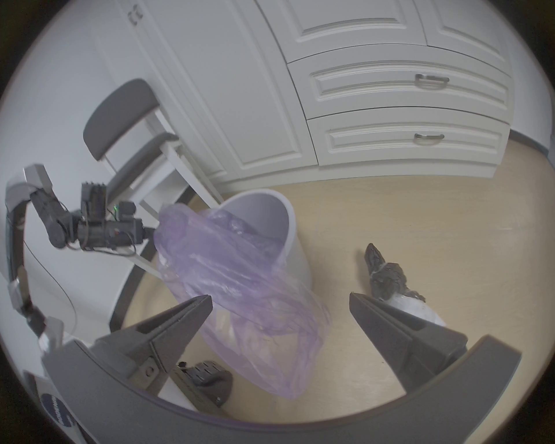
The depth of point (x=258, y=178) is 0.712 m.
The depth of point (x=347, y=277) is 0.344 m.
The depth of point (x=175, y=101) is 0.439 m.
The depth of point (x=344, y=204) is 0.492 m.
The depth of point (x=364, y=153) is 0.443 m.
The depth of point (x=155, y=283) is 0.640 m.
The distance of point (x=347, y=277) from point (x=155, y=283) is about 0.911 m.
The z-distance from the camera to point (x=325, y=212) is 0.501 m.
